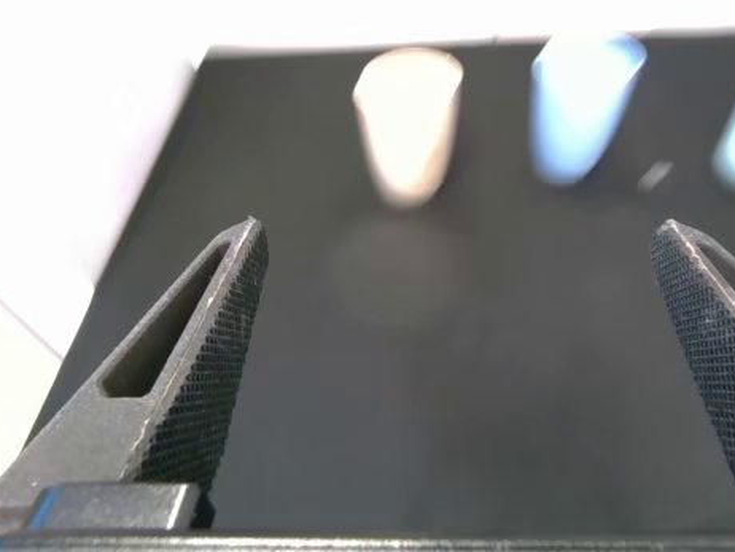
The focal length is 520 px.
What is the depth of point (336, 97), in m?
0.59
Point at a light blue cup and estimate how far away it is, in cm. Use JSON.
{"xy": [584, 107], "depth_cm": 40.6}
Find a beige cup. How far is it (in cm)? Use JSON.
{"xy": [408, 120], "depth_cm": 38.7}
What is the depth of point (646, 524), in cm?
28.0
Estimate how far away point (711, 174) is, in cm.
47.3
